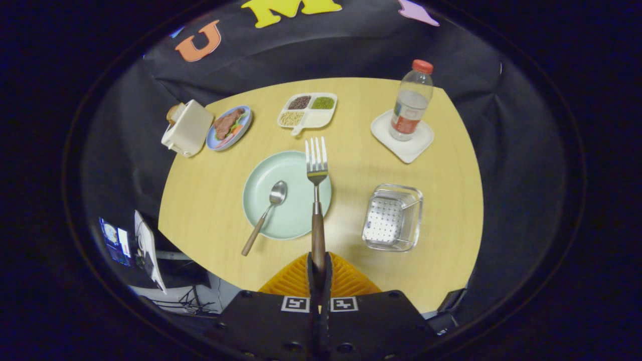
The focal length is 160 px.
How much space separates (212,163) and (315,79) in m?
0.506

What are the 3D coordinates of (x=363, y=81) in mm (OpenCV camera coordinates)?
(131, -404, 440)

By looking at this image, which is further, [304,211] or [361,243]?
[304,211]

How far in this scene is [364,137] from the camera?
356 millimetres

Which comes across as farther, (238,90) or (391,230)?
(238,90)

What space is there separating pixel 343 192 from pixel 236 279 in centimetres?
36.2

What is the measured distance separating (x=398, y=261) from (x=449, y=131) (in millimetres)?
379

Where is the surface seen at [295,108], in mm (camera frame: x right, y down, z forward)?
(-88, -255, 422)

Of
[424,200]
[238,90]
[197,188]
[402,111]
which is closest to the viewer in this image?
[402,111]

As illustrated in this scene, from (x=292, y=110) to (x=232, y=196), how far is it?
31.9cm

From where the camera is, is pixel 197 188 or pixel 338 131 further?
pixel 197 188

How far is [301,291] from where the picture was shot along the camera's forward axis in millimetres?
75

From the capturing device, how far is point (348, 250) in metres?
0.273

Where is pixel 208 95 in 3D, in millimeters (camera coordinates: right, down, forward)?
(-684, -593, 598)

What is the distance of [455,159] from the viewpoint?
0.923ft

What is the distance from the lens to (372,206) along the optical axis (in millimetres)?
288

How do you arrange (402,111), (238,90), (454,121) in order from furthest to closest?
(238,90), (454,121), (402,111)

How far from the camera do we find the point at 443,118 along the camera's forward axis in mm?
326

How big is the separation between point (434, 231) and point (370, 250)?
134 mm

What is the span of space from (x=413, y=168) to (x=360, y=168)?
11.3 cm

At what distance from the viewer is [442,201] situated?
0.261 metres

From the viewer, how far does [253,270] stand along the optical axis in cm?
28.8

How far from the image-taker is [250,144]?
42.3cm
